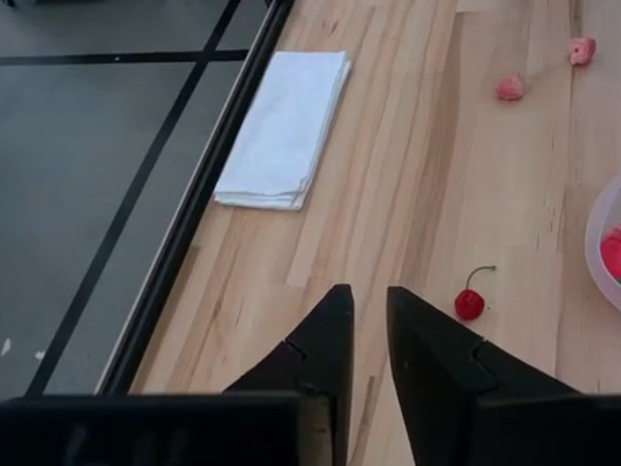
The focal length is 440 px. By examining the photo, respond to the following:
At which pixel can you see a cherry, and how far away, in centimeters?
(471, 304), 37.8 centimeters

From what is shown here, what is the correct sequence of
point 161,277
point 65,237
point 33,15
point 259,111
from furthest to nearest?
point 33,15 > point 65,237 > point 259,111 > point 161,277

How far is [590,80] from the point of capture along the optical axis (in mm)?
463

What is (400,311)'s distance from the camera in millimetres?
91

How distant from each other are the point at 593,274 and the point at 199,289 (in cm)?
38.0

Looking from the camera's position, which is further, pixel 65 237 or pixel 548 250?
pixel 65 237

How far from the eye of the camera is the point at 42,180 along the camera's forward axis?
6.988 ft

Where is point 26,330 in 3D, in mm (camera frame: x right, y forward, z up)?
(-1099, 1726, -377)

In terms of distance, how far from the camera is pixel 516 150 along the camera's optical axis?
45.0cm

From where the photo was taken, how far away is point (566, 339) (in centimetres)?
35.4

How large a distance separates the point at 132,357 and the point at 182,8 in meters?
2.55

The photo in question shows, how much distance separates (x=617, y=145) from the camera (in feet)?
1.38

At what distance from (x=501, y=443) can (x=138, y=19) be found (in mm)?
3028

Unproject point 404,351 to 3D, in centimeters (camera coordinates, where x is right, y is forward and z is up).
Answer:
(1.9, 8.8, -2.4)

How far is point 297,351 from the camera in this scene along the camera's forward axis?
2.78 inches

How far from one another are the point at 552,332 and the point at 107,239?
1803 millimetres

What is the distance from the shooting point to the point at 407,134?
502 millimetres

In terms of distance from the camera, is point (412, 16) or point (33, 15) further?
point (33, 15)
